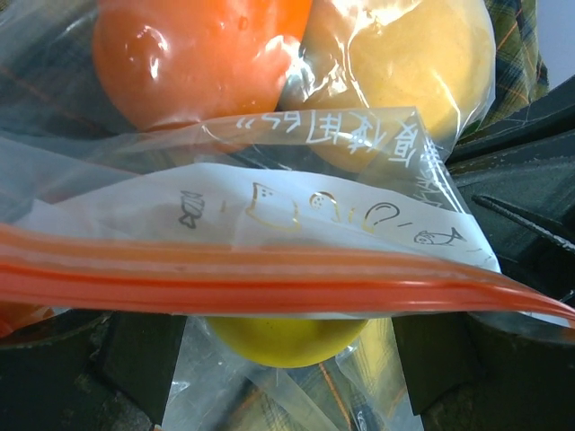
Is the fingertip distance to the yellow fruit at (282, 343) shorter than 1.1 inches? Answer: No
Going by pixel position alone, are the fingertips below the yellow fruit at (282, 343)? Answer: No
